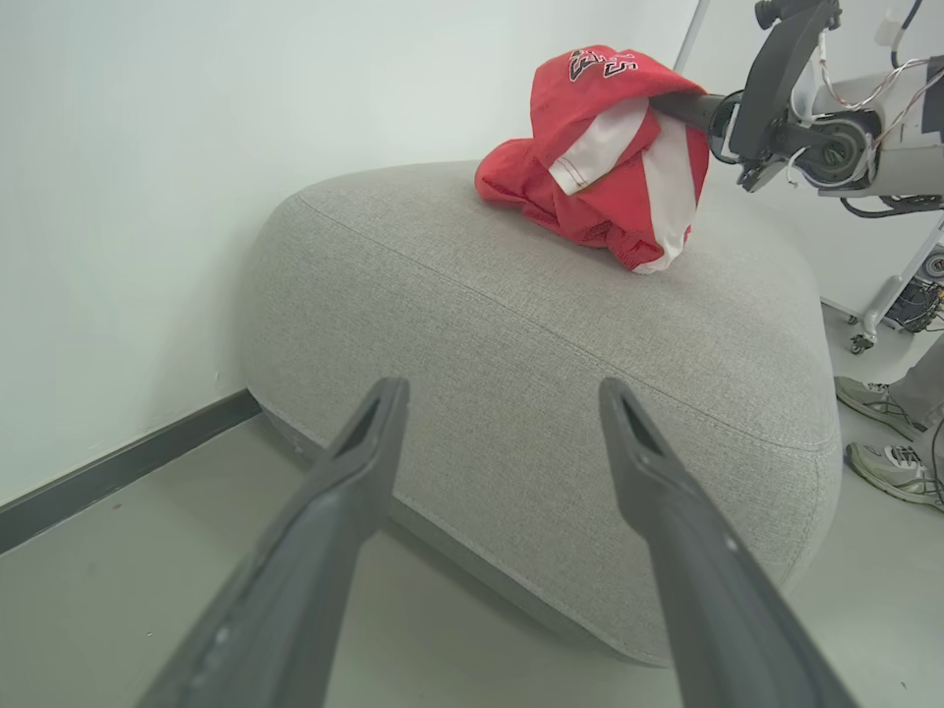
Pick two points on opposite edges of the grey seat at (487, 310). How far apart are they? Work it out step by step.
Real span ≈ 51.5 cm
Endpoints: (305, 188), (825, 535)
Apparent span = √((825 - 305)² + (535 - 188)²) = 625 px
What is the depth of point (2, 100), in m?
0.274
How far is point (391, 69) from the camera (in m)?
0.526
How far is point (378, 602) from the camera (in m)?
0.481
